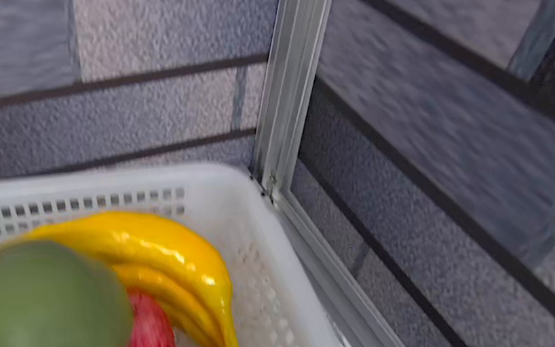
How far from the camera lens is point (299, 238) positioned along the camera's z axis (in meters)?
0.514

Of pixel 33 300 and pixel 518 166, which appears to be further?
pixel 518 166

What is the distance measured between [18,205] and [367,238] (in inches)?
12.78

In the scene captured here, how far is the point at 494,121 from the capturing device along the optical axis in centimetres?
35.8

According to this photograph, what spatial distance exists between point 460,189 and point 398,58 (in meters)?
0.108

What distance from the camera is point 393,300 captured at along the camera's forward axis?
1.500 feet

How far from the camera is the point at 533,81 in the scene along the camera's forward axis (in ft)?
1.094

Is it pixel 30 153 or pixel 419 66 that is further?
pixel 30 153

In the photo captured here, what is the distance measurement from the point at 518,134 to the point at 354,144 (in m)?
0.151

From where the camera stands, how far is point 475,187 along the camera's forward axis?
0.376m

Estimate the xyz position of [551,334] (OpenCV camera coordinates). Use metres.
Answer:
(0.167, 0.099, 0.343)

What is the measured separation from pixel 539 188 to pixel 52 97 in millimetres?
388

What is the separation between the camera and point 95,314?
205mm

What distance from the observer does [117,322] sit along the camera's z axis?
0.718ft

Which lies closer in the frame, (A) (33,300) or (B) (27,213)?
(A) (33,300)

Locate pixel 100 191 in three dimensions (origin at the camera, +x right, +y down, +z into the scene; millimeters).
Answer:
(-136, 12, 333)

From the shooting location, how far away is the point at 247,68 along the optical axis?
530 millimetres

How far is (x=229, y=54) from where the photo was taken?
507mm

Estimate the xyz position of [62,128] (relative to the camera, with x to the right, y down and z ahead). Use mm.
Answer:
(-219, -46, 440)

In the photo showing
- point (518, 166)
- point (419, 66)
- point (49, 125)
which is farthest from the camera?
point (49, 125)

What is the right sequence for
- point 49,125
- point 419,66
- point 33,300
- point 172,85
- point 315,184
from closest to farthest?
point 33,300
point 419,66
point 49,125
point 172,85
point 315,184

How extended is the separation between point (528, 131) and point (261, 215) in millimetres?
165

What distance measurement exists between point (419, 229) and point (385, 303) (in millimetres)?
83
